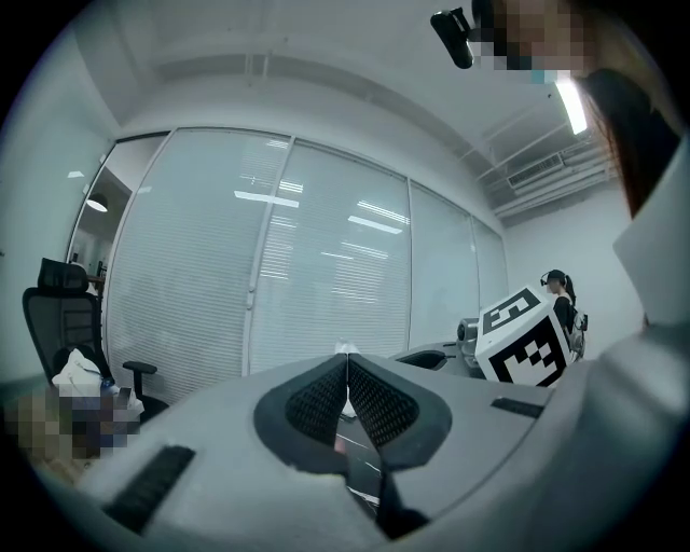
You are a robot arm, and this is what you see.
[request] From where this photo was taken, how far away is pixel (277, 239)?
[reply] Estimated at 915 mm.
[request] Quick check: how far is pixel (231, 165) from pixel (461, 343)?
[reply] Around 1418 mm.
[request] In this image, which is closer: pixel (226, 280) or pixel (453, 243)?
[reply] Pixel (226, 280) is closest.
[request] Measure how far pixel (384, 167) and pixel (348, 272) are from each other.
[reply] About 1013 mm apart.
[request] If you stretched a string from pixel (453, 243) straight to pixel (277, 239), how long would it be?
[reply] About 1583 mm apart.
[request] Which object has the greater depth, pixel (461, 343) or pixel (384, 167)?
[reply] Pixel (384, 167) is deeper.
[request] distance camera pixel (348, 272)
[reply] The camera is 1036 mm from pixel (348, 272).
